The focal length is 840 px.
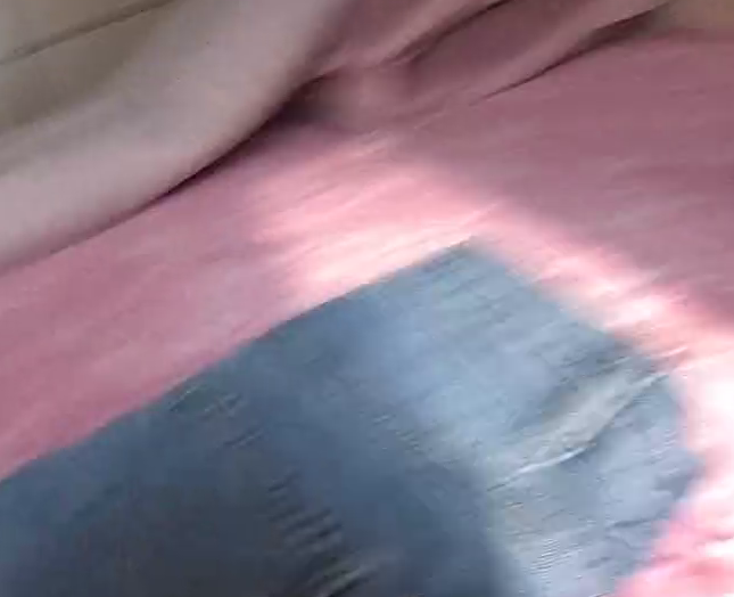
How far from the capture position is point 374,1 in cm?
90.2

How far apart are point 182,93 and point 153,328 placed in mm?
414

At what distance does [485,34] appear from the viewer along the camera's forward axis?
931mm

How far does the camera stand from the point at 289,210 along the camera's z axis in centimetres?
70.9

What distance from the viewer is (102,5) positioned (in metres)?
2.109

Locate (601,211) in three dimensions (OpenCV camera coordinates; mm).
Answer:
(146, -57, 519)

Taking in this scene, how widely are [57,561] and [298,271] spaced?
1.084 ft

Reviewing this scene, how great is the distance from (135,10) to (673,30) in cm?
159.9

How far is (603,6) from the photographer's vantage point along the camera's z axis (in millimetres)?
970

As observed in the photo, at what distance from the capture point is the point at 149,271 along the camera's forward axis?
66.9 centimetres

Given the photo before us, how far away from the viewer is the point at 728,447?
266 mm

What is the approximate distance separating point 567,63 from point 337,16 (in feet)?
0.877

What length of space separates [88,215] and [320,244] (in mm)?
353

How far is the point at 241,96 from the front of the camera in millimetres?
904

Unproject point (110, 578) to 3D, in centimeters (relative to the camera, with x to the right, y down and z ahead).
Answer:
(-8.1, 8.7, 25.0)

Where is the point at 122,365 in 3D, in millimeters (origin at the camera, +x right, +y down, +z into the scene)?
(-153, 40, 516)

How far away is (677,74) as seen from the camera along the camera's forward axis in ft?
2.567

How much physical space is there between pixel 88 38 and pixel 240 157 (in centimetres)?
141.3
